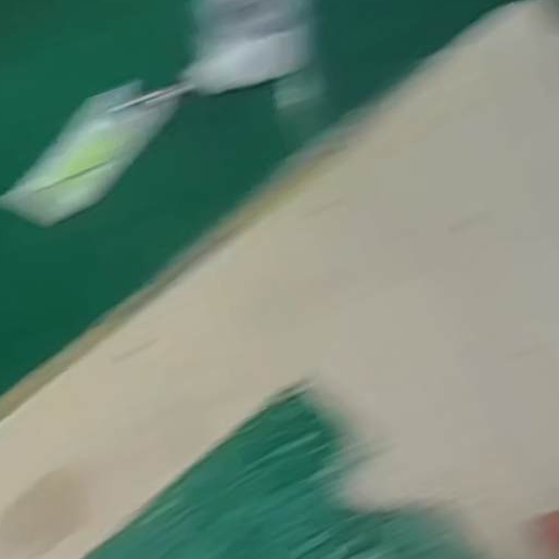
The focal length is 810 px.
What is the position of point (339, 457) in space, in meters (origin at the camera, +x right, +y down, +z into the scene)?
(0.029, 0.087, 0.396)

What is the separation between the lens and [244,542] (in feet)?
1.226

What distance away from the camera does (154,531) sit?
0.376 metres

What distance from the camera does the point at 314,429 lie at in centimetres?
40.0

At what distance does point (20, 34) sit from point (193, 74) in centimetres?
40.2

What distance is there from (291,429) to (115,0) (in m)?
0.649

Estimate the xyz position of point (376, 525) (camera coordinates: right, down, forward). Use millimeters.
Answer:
(45, 114, 376)

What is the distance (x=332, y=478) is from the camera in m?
0.389

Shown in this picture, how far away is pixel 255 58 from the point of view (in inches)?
21.56

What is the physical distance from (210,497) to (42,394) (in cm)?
10.7

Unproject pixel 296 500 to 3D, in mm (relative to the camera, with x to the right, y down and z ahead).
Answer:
(8, 104, 382)

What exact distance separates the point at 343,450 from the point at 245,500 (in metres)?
0.054

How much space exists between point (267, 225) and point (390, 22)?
761 millimetres

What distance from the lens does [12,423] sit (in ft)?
1.356

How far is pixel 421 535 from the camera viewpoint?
372mm

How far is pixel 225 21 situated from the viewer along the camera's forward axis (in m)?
0.546

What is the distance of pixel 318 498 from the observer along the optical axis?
383mm

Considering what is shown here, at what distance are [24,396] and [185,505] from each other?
0.107m
